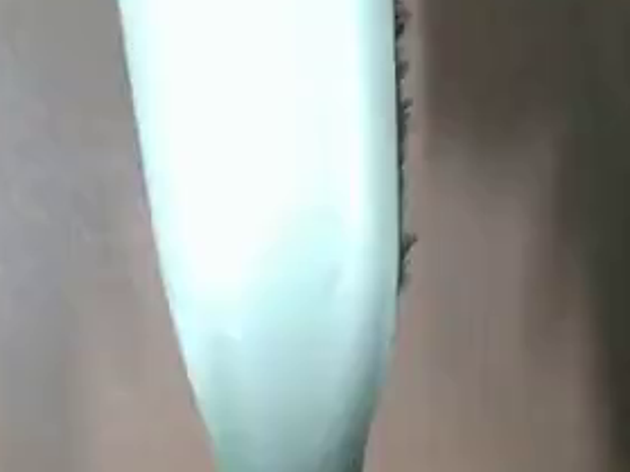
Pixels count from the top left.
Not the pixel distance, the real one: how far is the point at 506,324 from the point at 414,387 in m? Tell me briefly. Roughly 0.033 metres in a straight line.
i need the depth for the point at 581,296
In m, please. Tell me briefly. Around 0.238 metres.
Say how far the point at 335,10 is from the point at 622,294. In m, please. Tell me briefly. Around 0.169 metres, point to point.
